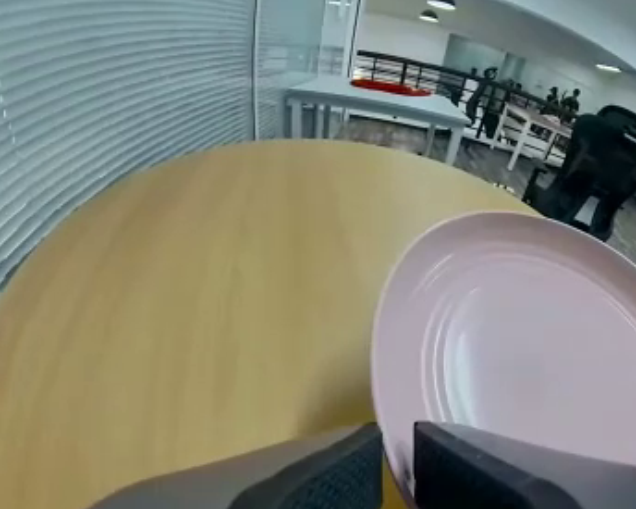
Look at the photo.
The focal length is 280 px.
Tell me how far it is between the point at (411,280) and the point at (206,404). Answer in mm.
207mm

Figure out the depth difference between the point at (629,186) and the closer point at (206,404)
Answer in mm.
625mm

200mm — is the point at (411,280) closer than that to the camera? Write 1 for yes and 0 for no.
1

What is the distance between the camera and the point at (568,310)? Answer in mm.
127mm

Camera distance of the point at (616,202)? Answer in mm.
946mm

Let me know the depth of the point at (261,411). Answer in mm.
219mm

what is distance of the point at (588,295) to the camera
Answer in mm.
128mm

